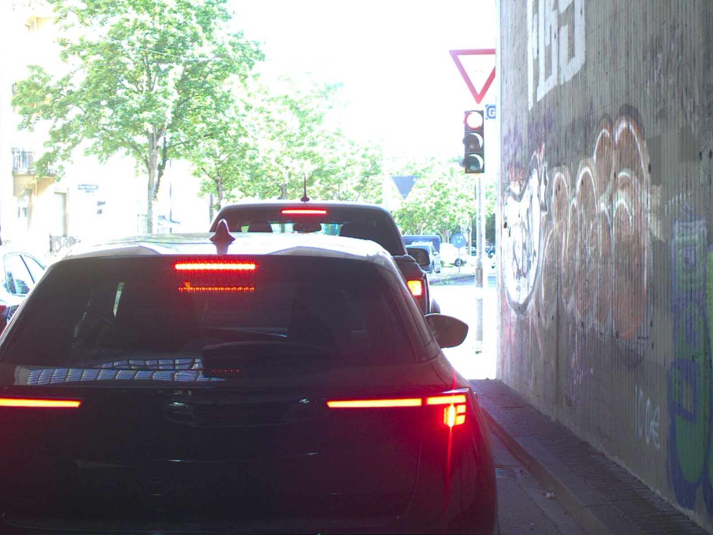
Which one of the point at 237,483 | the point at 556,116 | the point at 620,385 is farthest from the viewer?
the point at 556,116

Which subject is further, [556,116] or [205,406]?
[556,116]

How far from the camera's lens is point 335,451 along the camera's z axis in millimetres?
4295

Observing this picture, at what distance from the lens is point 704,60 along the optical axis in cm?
761

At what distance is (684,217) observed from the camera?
8074 mm

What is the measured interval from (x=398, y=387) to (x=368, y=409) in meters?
0.23

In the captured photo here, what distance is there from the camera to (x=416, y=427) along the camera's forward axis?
14.2 feet

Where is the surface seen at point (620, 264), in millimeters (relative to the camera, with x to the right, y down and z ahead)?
(1714, -18, 9911)

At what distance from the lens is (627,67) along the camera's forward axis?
9.62 metres

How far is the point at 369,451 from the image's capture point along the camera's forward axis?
438 centimetres

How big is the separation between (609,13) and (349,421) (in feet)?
21.0

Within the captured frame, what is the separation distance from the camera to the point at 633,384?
9.43 m

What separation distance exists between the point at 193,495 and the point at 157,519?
0.47ft

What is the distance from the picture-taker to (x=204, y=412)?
4.29 m

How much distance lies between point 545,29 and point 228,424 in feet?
30.7

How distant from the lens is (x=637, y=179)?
936 centimetres

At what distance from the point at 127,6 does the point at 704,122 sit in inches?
1894

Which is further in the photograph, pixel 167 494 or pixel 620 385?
pixel 620 385

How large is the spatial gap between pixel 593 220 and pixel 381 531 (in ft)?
22.6

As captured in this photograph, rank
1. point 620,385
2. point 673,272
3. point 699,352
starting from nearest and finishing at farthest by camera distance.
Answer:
point 699,352, point 673,272, point 620,385

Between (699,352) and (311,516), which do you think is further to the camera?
(699,352)

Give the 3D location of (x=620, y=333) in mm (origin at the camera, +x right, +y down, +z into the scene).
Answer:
(1713, 421, 9880)

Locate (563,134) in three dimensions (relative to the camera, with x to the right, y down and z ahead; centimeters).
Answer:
(166, -106, 1222)
